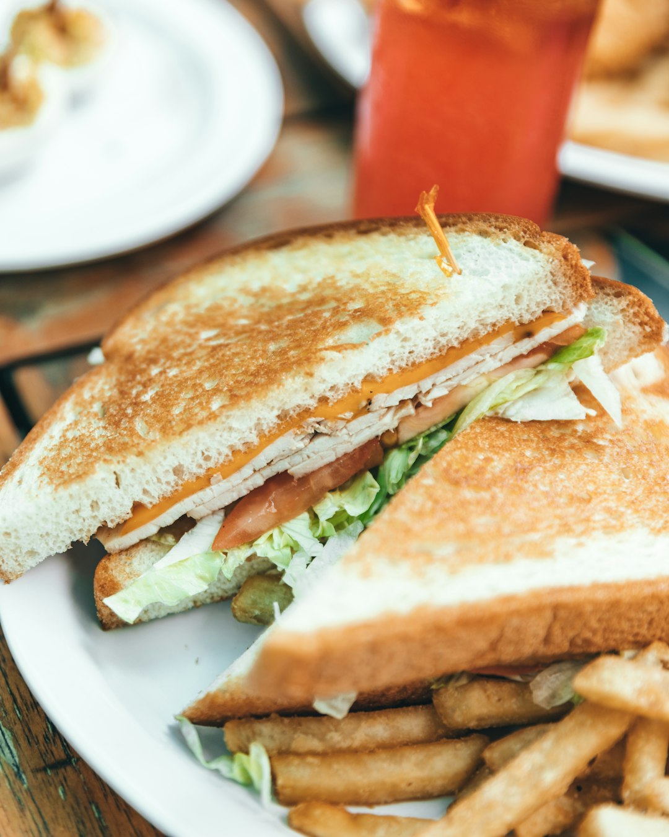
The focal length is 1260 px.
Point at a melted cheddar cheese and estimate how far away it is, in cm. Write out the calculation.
Position in the image: (334, 413)
Edges: (121, 530), (562, 315)
Size in the image = sqrt((562 - 121)**2 + (530 - 315)**2) = 491 px
Actual size ~ 10.8 cm
Depth = focal length * actual size / size in the image = 1260 * 10.8 / 491 = 27.7 cm
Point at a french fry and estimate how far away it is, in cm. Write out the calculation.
Position in the image: (337, 731)
Edges: (225, 738), (442, 726)
Size in the image = sqrt((442 - 225)**2 + (738 - 726)**2) = 217 px
Actual size ~ 4.2 cm
Depth = focal length * actual size / size in the image = 1260 * 4.2 / 217 = 24.4 cm
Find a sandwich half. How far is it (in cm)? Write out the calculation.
Position in the image: (379, 475)
Edges: (103, 625), (650, 307)
Size in the image = sqrt((650 - 103)**2 + (625 - 307)**2) = 633 px
Actual size ~ 14.2 cm
Depth = focal length * actual size / size in the image = 1260 * 14.2 / 633 = 28.3 cm
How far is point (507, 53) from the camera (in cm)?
32.0
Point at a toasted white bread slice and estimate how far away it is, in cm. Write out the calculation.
Position in the image: (617, 348)
Edges: (98, 607), (650, 306)
Size in the image = sqrt((650 - 98)**2 + (607 - 306)**2) = 629 px
Actual size ~ 14.2 cm
Depth = focal length * actual size / size in the image = 1260 * 14.2 / 629 = 28.4 cm
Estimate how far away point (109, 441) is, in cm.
27.3
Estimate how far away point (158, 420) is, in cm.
27.4
